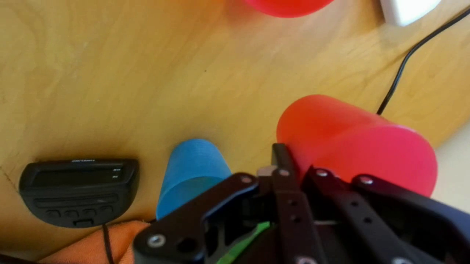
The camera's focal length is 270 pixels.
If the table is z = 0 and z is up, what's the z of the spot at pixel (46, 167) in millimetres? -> 16
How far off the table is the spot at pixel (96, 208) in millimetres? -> 41
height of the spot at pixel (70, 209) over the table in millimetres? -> 41
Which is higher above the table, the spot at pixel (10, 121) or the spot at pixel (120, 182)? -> spot at pixel (120, 182)
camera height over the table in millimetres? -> 264
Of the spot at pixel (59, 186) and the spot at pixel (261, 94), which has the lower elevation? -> spot at pixel (261, 94)
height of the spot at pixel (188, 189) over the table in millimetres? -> 86
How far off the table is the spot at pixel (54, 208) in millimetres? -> 41
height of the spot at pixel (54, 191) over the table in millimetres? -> 40
